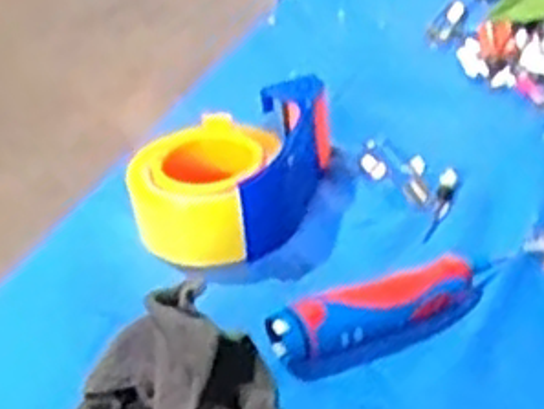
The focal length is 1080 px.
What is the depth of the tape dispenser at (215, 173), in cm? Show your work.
Edges: (137, 230), (331, 142)
Real span ≈ 14.3 cm
Apparent span = √((331 − 137)² + (230 − 142)²) = 213 px
Depth = focal length × real span ÷ apparent span = 1080 × 14.3 ÷ 213 = 72.5 cm
